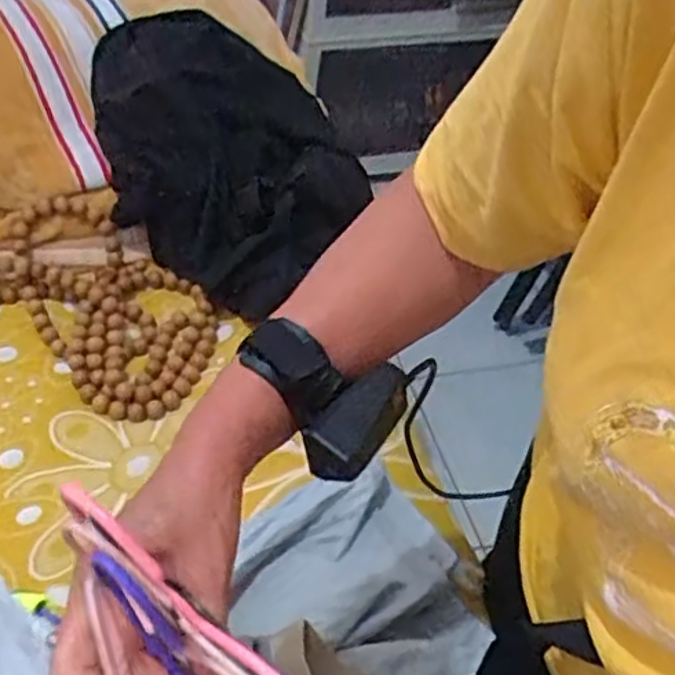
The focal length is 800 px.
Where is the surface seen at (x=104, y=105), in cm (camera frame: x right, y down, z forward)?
(-27.6, -27.3, 93.9)

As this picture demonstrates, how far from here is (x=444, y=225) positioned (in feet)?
1.436

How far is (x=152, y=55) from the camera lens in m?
0.963

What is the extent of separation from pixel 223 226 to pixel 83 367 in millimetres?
231

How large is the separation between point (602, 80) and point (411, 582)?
516mm

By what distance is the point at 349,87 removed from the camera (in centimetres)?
179.3

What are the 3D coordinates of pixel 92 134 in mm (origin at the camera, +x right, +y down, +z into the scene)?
(-291, -241, 943)

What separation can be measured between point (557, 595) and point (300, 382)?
7.73 inches

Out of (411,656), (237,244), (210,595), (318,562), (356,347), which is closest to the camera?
(210,595)

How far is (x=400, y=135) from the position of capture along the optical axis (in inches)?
76.85

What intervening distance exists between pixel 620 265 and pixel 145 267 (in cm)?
71.4

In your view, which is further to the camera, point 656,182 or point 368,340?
point 368,340

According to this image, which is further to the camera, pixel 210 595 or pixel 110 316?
pixel 110 316

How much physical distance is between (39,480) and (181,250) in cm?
32.0

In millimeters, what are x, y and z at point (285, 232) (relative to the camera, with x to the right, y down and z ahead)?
(-61, -121, 940)

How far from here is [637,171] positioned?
299mm

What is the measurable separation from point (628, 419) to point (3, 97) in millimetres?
858

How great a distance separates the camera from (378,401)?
0.436m

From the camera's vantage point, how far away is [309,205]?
0.950 m

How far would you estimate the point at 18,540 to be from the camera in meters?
0.725

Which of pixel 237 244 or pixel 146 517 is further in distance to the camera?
pixel 237 244

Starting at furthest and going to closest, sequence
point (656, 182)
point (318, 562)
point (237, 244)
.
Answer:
point (237, 244) > point (318, 562) > point (656, 182)

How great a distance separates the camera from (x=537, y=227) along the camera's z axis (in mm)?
392
